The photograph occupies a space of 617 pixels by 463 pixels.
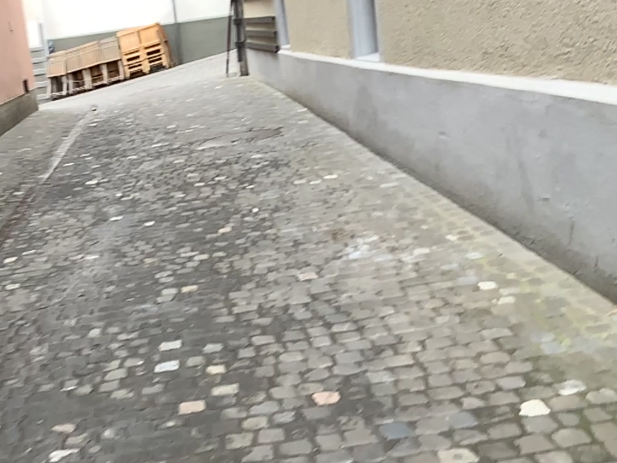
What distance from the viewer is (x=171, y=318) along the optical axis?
435 cm

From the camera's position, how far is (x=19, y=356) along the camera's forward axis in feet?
13.6

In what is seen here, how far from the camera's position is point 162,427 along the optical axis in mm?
3341

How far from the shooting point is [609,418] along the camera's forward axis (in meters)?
3.08

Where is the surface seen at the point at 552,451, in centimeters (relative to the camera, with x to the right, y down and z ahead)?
(66, 60, 293)

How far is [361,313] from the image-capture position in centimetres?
413

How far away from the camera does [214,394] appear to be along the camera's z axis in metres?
3.55

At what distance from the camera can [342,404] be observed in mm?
3357

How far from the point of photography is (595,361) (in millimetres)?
3448

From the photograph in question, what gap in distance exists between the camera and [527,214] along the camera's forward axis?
4.93 meters
